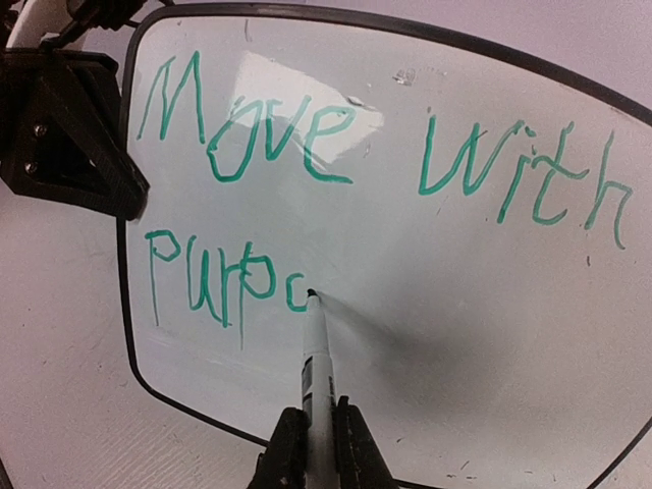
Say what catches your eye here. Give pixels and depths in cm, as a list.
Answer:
- whiteboard [458, 306]: 12.0 cm
- white marker [316, 367]: 10.1 cm

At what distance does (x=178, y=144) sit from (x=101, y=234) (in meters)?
0.22

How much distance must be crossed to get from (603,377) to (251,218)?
0.17 m

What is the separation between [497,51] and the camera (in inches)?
3.52

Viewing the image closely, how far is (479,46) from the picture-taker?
0.09m

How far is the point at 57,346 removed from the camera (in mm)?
221

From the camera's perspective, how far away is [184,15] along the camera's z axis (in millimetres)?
109

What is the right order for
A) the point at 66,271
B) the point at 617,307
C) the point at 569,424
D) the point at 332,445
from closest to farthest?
the point at 332,445 → the point at 617,307 → the point at 569,424 → the point at 66,271

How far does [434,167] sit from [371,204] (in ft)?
0.08

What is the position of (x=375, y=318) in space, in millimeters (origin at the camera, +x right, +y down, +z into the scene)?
(22, 28, 131)

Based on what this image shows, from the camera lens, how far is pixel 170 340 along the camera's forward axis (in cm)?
16.5

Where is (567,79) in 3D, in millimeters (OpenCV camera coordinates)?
(81, -54, 85)

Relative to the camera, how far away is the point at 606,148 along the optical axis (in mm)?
88

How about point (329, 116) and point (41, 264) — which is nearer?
point (329, 116)

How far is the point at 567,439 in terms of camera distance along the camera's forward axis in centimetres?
12.6

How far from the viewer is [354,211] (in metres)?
0.12

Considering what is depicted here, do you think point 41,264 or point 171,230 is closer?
point 171,230

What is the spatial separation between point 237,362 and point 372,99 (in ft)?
0.42
